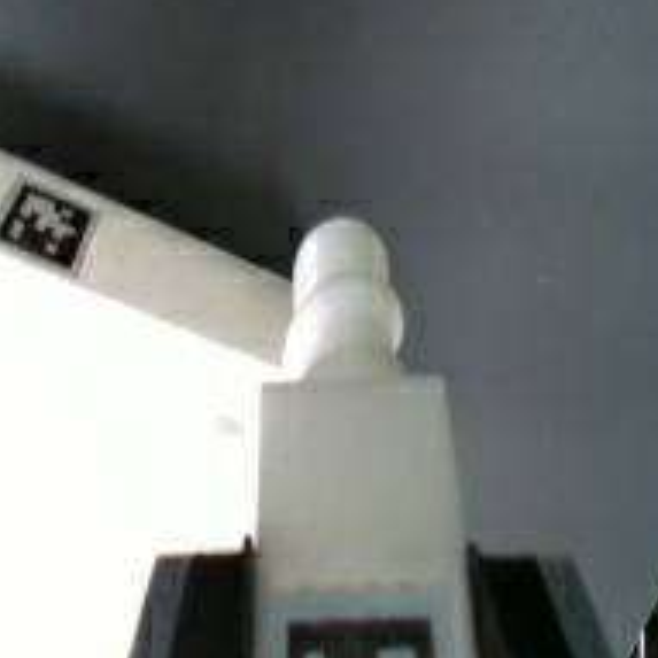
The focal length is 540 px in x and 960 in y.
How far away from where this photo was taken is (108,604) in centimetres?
22.0

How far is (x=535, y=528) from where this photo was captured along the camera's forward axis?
0.224m

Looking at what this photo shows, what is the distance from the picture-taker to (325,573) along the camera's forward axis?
7.5cm

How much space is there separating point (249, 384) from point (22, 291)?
0.062 m

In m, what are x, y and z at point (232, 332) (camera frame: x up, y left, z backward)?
(-0.001, 0.028, -0.157)

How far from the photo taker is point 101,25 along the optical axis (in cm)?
15.5

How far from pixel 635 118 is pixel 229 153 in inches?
5.09

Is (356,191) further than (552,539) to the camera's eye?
No

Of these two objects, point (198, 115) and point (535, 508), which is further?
point (535, 508)

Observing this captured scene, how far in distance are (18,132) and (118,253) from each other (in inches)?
1.52

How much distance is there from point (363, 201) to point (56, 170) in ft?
0.316

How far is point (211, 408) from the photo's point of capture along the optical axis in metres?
0.194

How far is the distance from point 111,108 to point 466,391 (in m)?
0.132

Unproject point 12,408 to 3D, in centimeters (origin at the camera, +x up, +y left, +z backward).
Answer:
(-1.5, 11.0, -18.9)

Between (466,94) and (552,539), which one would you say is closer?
(466,94)

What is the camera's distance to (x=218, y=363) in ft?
0.506

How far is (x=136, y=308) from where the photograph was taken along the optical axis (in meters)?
0.148

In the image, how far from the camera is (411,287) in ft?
0.615

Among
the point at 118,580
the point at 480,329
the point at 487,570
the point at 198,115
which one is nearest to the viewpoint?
the point at 487,570

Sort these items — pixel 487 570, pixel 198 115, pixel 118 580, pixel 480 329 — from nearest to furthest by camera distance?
1. pixel 487 570
2. pixel 198 115
3. pixel 480 329
4. pixel 118 580

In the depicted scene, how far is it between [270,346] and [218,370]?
0.051ft

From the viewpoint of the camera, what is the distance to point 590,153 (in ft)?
0.581

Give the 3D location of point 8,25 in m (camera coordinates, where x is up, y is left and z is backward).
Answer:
(0.049, 0.091, -0.153)
